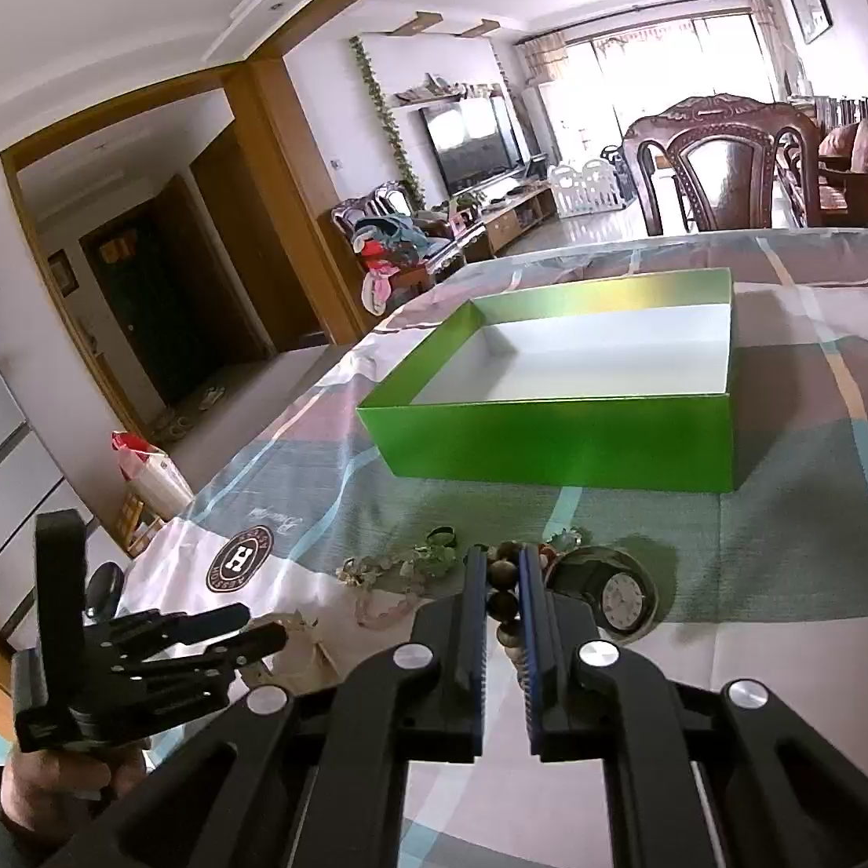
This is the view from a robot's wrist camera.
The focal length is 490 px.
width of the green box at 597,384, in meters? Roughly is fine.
Approx. 0.29 m

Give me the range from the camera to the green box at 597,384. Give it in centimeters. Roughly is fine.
Approx. 42 cm

